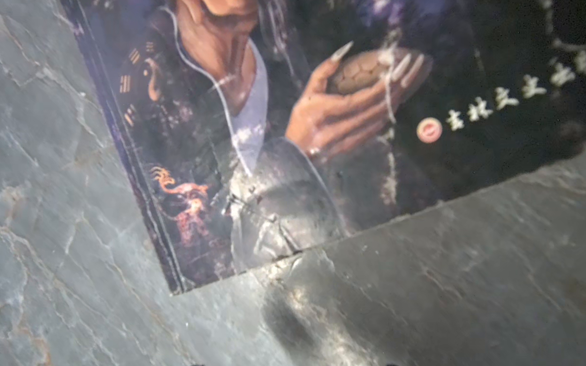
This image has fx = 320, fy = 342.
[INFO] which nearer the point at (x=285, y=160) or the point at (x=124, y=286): The point at (x=285, y=160)
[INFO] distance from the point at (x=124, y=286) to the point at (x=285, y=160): 9.8cm
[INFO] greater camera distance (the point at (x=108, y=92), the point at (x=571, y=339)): The point at (x=108, y=92)
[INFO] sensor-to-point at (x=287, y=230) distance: 9.2cm
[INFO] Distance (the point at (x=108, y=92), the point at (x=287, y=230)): 7.7cm
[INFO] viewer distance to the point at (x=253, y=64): 9.2cm
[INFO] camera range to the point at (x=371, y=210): 8.3cm
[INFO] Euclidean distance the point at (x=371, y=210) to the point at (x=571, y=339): 6.8cm
